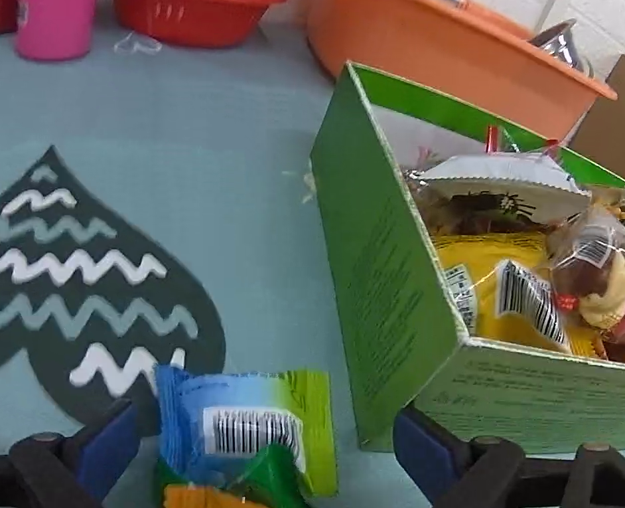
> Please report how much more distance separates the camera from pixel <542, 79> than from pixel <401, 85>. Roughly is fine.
approximately 10cm
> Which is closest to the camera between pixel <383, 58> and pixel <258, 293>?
pixel <258, 293>
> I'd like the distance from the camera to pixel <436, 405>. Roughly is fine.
approximately 15cm
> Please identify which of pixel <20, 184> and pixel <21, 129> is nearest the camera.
pixel <20, 184>
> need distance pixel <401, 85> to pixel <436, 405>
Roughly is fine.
approximately 20cm
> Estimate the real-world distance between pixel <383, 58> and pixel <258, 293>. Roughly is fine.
approximately 26cm
